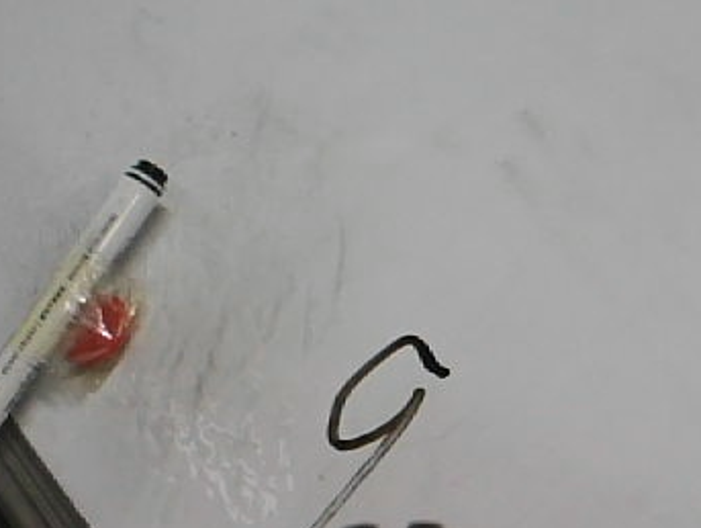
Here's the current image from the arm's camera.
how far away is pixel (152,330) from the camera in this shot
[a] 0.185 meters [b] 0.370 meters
b

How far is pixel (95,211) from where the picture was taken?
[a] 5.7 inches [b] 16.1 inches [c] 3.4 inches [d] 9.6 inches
b

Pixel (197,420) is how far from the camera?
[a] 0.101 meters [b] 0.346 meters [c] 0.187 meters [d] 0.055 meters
b

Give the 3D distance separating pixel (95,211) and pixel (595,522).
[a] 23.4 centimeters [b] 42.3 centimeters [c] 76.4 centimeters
a

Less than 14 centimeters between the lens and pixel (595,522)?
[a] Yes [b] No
b

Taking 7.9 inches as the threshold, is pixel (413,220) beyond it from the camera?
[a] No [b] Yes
b

